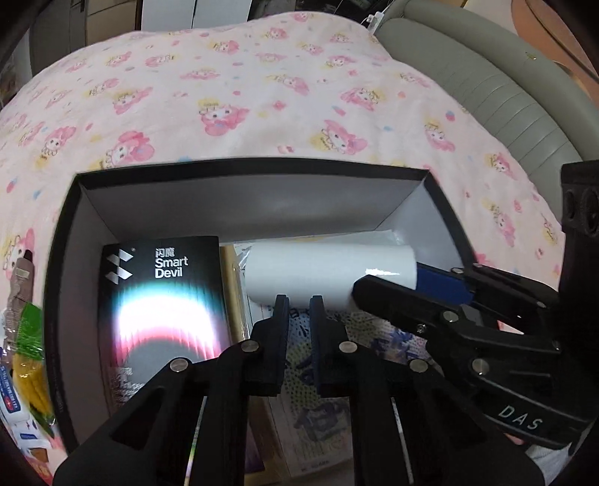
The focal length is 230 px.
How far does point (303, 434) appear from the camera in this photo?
0.122 meters

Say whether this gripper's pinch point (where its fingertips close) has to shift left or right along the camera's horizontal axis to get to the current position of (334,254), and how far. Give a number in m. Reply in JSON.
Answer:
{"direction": "right", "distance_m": 0.020}

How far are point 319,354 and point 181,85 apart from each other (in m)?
0.477

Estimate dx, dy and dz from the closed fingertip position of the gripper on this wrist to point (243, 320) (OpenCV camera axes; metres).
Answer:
(-0.039, 0.020, 0.025)

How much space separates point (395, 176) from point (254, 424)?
0.739 ft

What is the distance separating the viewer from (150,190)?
0.127 m

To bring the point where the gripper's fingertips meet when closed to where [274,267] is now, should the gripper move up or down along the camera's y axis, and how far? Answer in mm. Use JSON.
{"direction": "up", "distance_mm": 22}

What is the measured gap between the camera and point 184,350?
127mm

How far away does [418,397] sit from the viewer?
1.90 inches

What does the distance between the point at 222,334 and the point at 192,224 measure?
0.281ft

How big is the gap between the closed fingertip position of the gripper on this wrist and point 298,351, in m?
0.048

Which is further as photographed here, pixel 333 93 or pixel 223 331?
pixel 333 93

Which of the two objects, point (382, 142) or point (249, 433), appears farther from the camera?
point (382, 142)

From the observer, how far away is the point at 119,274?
0.134 m

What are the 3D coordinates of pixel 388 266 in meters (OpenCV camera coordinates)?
(0.049, 0.012, 0.118)

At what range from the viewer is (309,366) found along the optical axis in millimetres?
149

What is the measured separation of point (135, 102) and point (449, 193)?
1.778 ft

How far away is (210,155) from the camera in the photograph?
0.832ft

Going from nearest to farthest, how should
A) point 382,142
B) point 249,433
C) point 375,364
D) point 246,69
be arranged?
point 375,364
point 249,433
point 382,142
point 246,69

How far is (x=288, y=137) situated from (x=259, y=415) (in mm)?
323

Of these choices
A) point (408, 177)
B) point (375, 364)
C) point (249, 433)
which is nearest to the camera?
point (375, 364)

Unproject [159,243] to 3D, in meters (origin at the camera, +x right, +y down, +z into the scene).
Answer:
(-0.107, 0.000, 0.154)

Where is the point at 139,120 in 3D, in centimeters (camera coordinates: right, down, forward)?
(-23.9, -18.7, 24.8)

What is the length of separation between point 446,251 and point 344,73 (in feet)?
1.615

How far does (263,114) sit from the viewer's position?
313 mm

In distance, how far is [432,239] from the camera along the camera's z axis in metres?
0.198
